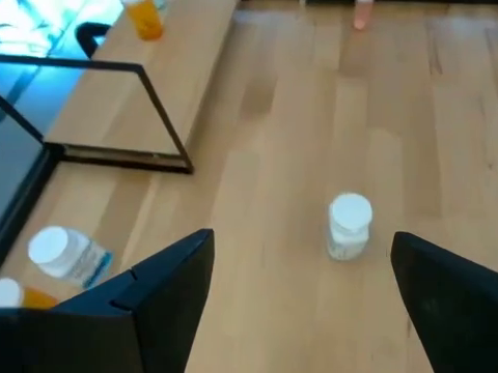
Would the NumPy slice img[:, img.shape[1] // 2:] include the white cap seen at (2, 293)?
no
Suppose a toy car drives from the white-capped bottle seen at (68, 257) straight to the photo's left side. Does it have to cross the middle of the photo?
no
